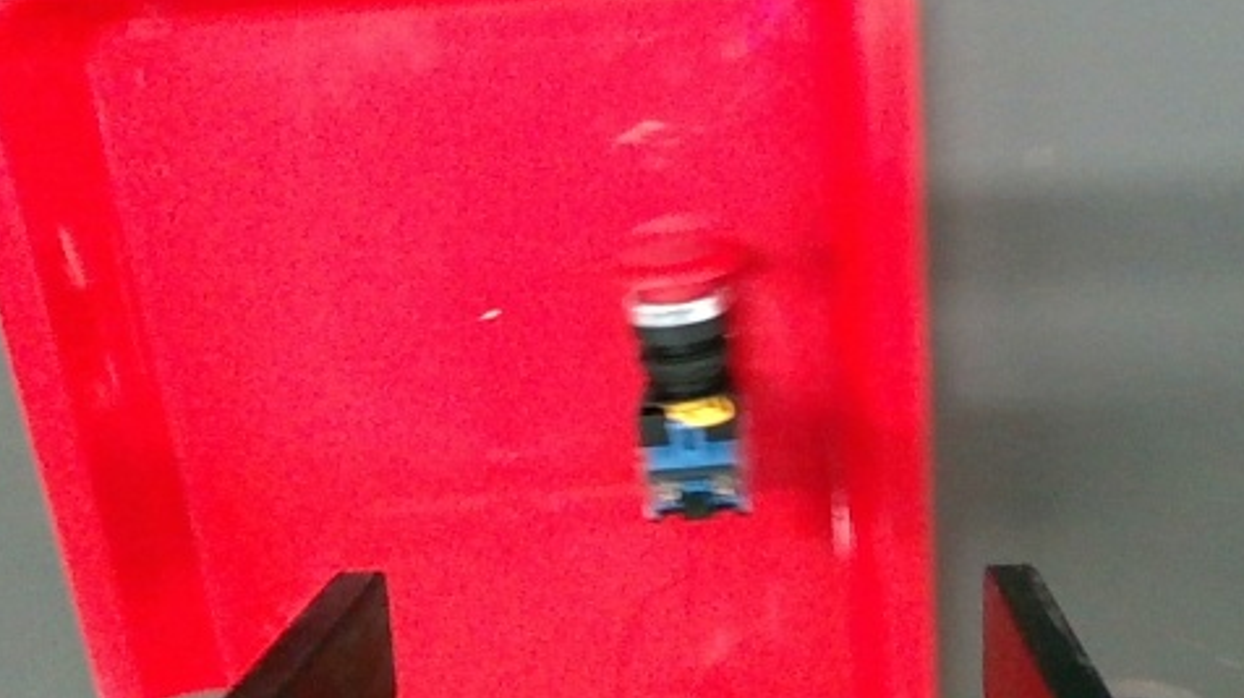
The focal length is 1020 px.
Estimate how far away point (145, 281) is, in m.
0.313
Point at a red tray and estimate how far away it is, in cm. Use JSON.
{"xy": [320, 176], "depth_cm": 30.4}
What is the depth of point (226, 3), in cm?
28.8
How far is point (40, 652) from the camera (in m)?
0.349
